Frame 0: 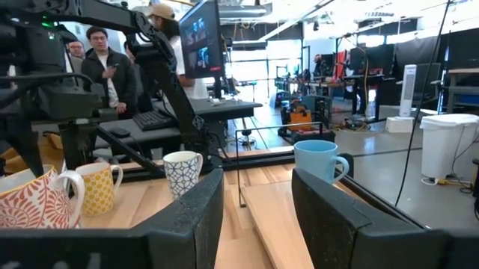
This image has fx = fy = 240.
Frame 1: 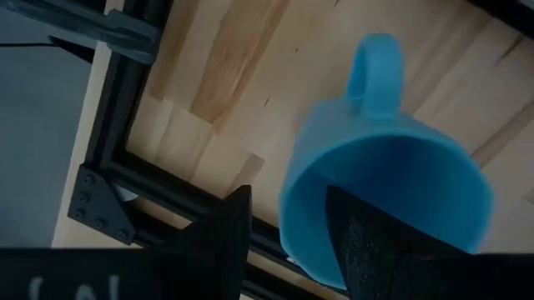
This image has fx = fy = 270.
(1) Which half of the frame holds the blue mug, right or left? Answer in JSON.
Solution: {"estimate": "right"}
